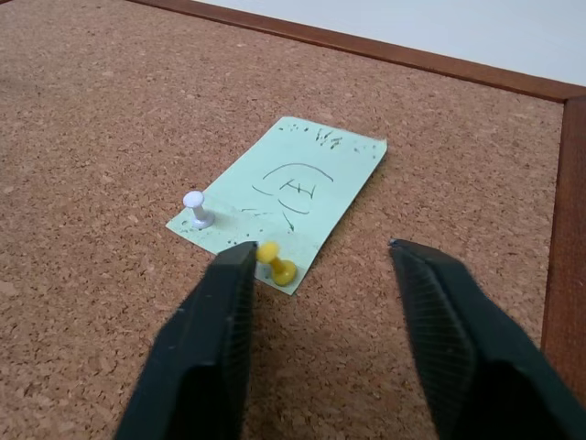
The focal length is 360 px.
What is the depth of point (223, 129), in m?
0.16
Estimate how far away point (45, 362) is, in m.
0.09
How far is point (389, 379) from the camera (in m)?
0.09
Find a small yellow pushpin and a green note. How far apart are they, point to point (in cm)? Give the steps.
Small yellow pushpin: at (284, 272), depth ≈ 10.7 cm
Green note: at (289, 188), depth ≈ 13.3 cm
Difference in the image plane ≈ 2.7 cm
Depth difference = 13.3 - 10.7 = 2.6 cm
Total distance = sqrt(difference in the image plane^2 + depth difference^2) = sqrt(2.7^2 + 2.6^2) = 3.7 cm
